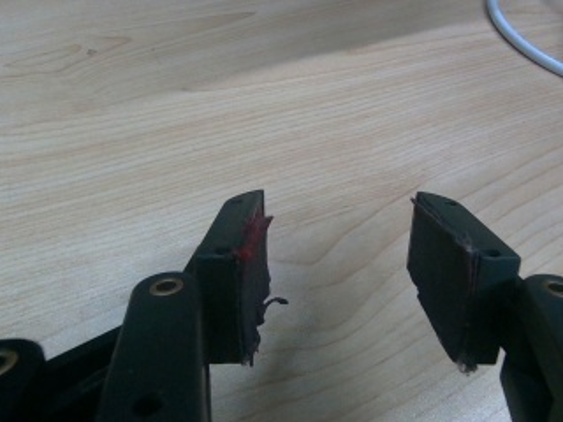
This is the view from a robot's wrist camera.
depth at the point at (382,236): 14.9 centimetres
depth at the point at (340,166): 16.7 centimetres
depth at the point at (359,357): 12.4 centimetres
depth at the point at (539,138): 17.7 centimetres
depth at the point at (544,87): 19.6 centimetres
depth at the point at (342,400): 11.8 centimetres
